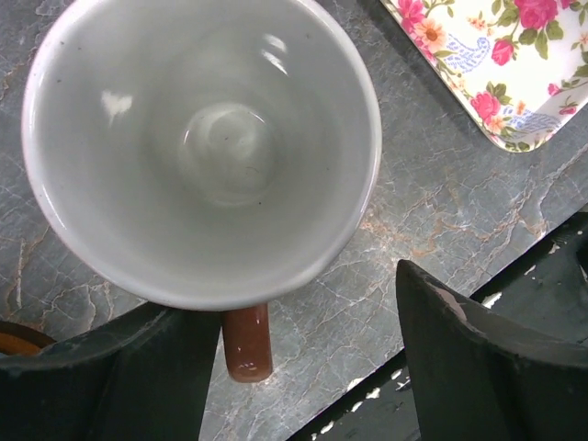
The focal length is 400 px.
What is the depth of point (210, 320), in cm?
12.8
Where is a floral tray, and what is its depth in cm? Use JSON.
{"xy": [525, 55], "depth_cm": 21.6}
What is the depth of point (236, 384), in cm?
21.7
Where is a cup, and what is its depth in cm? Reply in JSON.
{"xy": [143, 89], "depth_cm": 10.0}
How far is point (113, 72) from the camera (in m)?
0.091
